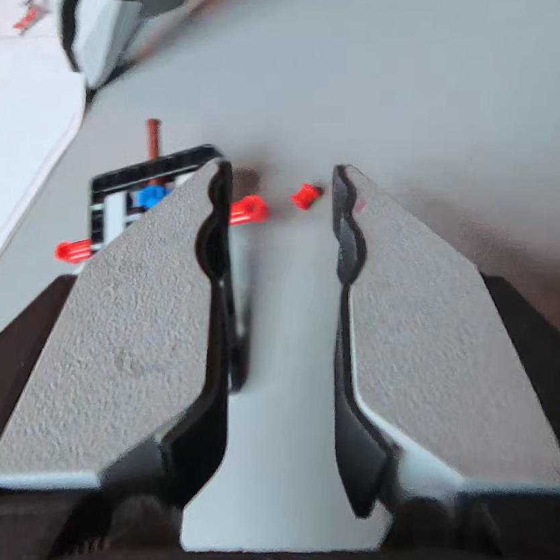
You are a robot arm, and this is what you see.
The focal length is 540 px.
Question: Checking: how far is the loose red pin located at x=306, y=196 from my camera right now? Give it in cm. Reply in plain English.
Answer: Its depth is about 19.6 cm.

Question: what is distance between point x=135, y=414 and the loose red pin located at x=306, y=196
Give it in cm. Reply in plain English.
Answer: approx 13.5 cm

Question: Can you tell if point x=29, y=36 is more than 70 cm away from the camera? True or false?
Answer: false

